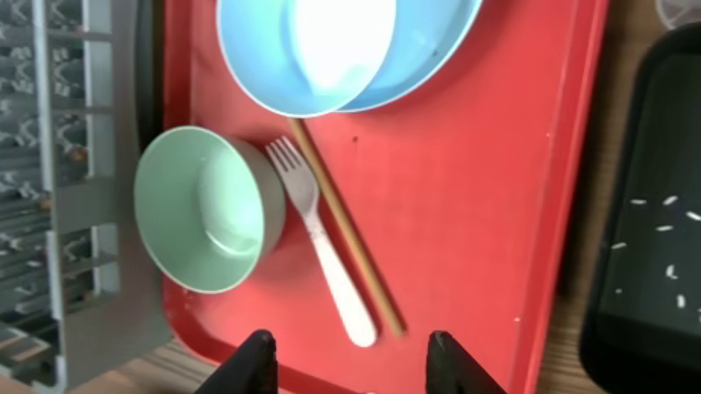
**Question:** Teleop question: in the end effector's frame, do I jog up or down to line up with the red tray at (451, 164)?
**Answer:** down

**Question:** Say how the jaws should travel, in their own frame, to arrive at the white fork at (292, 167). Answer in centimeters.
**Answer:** left by 4.4, down by 7.2, forward by 25.1

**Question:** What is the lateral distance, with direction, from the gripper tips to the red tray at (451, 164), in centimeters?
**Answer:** right by 6.2

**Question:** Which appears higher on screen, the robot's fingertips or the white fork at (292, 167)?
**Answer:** the white fork at (292, 167)

